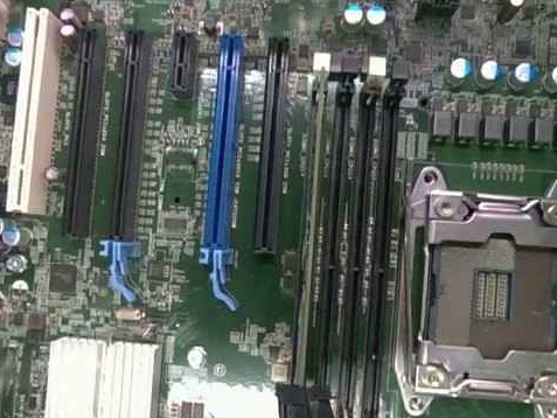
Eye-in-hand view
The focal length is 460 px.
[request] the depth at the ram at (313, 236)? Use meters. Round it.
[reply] ~0.19m
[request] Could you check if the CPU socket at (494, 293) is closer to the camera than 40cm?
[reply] Yes
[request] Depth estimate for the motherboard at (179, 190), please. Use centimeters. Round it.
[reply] ~20cm
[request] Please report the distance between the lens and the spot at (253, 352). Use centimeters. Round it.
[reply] ~19cm
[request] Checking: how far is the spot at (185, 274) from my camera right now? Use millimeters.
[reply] ~195mm
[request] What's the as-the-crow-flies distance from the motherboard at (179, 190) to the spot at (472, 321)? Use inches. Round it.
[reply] ~5in
